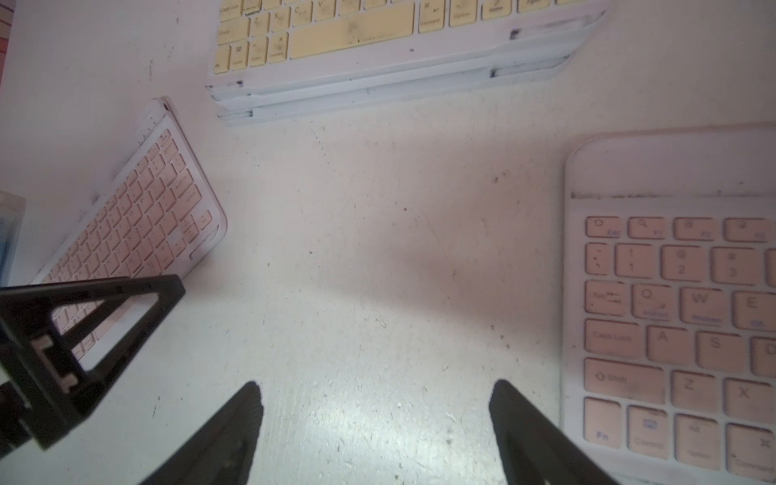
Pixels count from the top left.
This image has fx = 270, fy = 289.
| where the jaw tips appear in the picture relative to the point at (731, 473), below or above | Above. |
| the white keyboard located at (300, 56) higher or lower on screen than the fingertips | Higher. |
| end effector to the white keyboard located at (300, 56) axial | 14.1 cm. |
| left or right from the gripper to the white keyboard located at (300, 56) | Left. |
